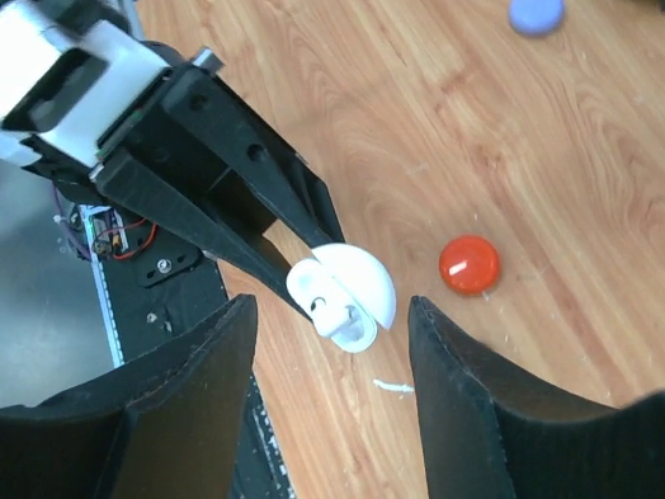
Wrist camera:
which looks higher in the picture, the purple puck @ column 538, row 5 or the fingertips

The purple puck @ column 538, row 5.

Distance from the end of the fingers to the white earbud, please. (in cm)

5.9

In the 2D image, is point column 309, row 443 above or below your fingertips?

Below.

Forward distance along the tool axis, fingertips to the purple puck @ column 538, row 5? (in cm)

38.1

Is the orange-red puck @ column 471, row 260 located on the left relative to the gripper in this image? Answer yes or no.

No.

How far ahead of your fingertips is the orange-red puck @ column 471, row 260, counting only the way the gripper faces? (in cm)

16.8

